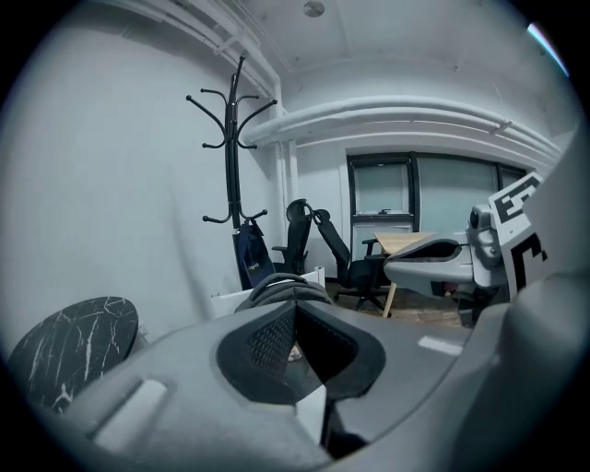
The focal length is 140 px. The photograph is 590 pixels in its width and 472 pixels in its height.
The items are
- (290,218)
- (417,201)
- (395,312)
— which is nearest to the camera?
(290,218)

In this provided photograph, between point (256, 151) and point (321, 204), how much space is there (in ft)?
3.840

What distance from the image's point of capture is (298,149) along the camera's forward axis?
1.817 m

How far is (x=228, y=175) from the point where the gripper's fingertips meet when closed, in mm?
568

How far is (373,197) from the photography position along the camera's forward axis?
1841mm

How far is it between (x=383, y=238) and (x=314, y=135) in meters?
1.592

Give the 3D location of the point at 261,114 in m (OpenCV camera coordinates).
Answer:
(-0.489, -1.804, 1.691)

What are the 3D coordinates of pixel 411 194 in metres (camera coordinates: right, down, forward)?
(1.656, -0.561, 1.568)

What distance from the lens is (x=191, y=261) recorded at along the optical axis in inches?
39.67

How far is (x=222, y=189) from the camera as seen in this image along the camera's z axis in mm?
1286

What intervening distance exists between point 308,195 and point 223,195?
1.092 metres

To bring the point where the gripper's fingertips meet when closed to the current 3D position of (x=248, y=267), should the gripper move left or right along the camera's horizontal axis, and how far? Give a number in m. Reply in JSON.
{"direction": "left", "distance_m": 0.213}

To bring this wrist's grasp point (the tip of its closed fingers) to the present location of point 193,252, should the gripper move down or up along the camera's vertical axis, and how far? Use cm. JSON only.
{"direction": "down", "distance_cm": 10.2}

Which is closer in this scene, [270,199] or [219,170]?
[219,170]

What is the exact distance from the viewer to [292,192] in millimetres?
1742

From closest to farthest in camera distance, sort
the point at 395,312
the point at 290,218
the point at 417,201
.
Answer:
1. the point at 290,218
2. the point at 395,312
3. the point at 417,201

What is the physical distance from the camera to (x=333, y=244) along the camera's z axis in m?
1.231

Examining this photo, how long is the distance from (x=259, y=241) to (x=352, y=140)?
1780 mm

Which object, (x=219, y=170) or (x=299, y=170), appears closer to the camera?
(x=219, y=170)

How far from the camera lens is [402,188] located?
1.643m

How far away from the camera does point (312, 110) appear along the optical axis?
110.8 centimetres

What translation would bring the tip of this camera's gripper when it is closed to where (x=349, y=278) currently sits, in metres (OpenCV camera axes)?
(0.539, 0.387, 1.155)

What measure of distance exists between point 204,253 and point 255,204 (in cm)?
93.4

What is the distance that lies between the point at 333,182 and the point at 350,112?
2.796ft

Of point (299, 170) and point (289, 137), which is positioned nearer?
point (289, 137)

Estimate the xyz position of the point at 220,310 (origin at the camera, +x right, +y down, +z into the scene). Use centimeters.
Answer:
(-20.0, 21.1, 32.8)

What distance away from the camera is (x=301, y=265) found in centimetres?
121.1
